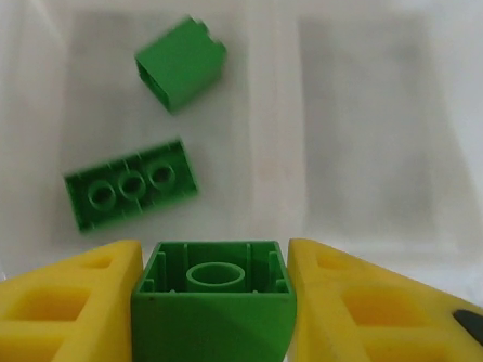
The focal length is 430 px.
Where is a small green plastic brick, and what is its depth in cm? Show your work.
Location: (210, 334)
Edge pixels: (131, 317), (294, 317)
Apparent size = 294 − 131 = 163 px
Physical size ≈ 3.0 cm
Distance from the camera = focal length × physical size / apparent size = 430 × 3.0 / 163 = 7.9 cm
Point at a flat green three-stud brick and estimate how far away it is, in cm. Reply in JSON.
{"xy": [129, 185], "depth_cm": 22.0}
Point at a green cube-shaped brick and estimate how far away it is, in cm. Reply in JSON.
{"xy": [180, 64], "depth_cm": 22.6}
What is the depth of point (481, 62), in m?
0.213
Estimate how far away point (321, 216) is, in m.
0.242
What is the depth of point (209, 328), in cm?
7.8
